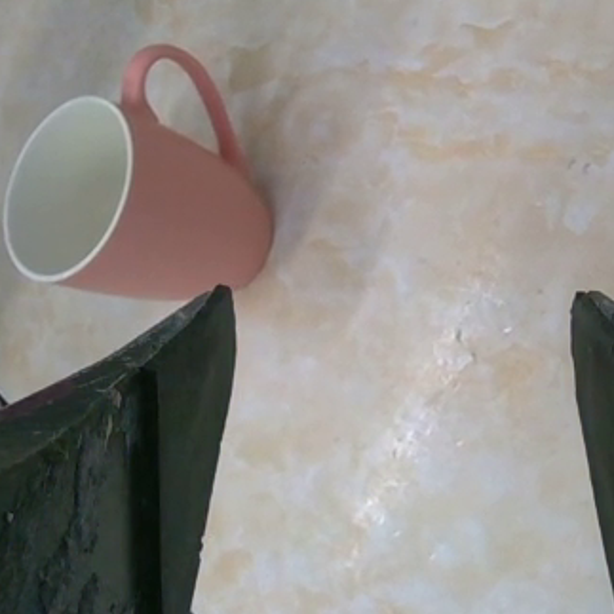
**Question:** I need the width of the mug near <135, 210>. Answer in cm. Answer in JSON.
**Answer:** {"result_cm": 11.6}

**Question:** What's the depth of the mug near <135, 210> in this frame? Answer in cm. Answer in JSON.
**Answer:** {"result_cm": 32.9}

